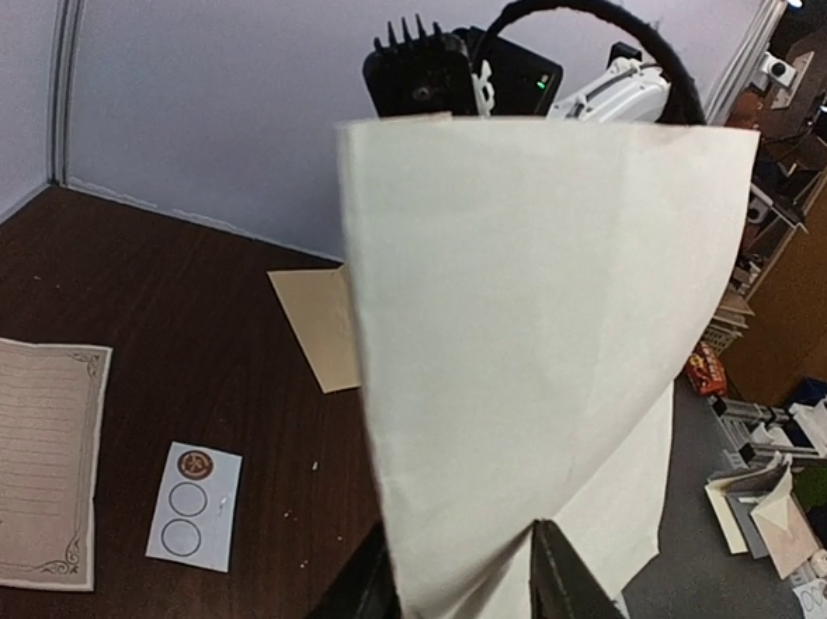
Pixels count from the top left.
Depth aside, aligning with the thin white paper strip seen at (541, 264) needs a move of 1.1 centimeters right and 6.1 centimeters up.
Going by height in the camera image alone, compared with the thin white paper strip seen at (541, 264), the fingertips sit lower.
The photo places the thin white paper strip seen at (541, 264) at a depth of 7.3 centimeters.
